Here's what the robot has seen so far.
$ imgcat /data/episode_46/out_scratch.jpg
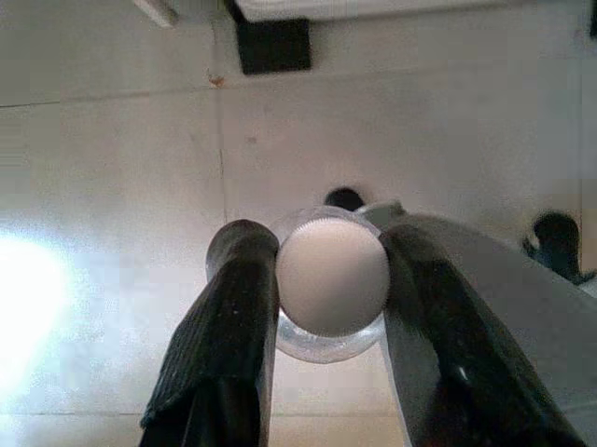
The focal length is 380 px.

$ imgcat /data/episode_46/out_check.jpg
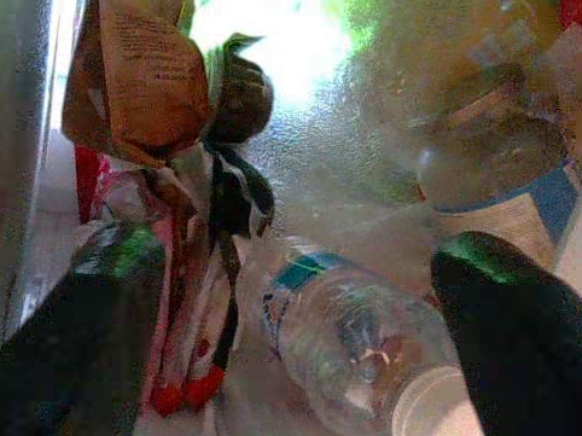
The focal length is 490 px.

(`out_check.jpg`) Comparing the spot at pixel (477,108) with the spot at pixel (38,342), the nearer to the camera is the spot at pixel (38,342).
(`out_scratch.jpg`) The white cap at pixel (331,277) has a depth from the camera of 9cm.
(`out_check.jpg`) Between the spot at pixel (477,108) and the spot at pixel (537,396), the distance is 21cm.
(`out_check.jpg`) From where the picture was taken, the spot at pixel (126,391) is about 7cm away.
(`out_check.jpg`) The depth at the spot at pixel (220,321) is 33cm.
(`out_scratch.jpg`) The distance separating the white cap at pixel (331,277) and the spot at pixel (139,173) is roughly 65cm.
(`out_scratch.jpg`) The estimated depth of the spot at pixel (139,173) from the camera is 66cm.
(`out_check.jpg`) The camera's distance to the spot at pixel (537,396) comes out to 7cm.
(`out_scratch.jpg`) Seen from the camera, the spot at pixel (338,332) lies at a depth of 9cm.
